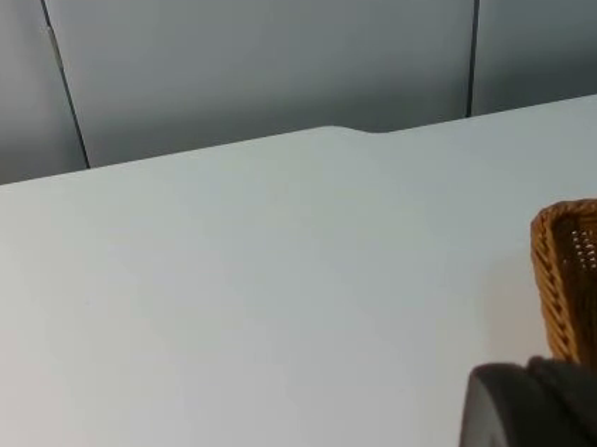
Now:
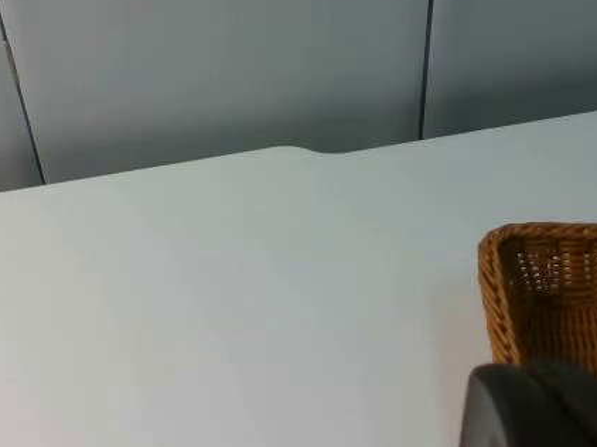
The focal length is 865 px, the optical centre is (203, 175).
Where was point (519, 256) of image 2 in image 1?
[574, 234]
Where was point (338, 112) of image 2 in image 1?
[384, 90]
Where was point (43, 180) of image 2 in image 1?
[87, 163]
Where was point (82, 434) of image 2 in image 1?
[133, 415]
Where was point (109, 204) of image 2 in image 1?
[154, 187]
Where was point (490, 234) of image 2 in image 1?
[542, 211]
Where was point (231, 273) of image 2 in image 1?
[277, 254]
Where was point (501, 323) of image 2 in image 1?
[556, 302]
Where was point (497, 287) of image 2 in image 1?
[550, 266]
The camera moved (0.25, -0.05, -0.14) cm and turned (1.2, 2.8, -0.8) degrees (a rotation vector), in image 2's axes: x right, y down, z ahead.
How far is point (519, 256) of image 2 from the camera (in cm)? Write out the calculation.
Match in image 1: (574, 234)
Lens distortion: small
Without the rotation = (574, 234) rotated by (-1.2, -2.8, 0.8) degrees = (525, 256)
Parallax in x = 525 - 519 = 6 px, too small to triangulate
Depth ≈ 64.5 cm
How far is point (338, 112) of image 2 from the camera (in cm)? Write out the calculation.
Match in image 1: (384, 90)
Lens distortion: small
Without the rotation = (384, 90) rotated by (-1.2, -2.8, 0.8) degrees = (341, 111)
Parallax in x = 341 - 338 = 3 px, too small to triangulate
Depth ≈ 91.8 cm
